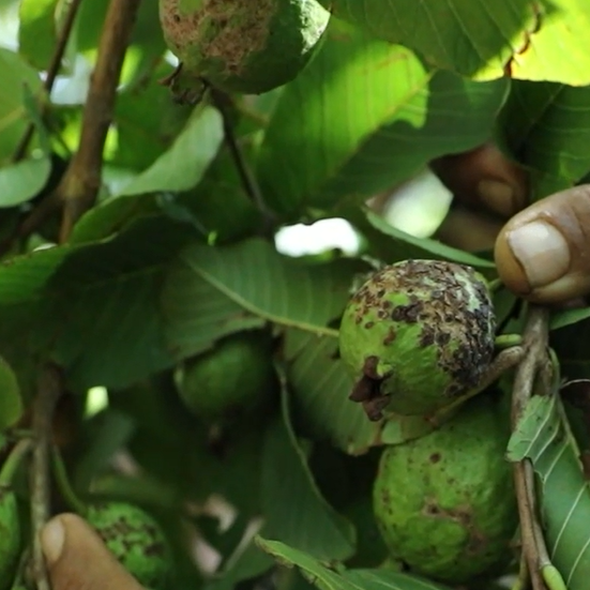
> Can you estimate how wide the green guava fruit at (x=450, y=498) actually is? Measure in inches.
approximately 1.3 inches
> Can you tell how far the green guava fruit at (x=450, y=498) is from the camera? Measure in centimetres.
approximately 33.7 centimetres
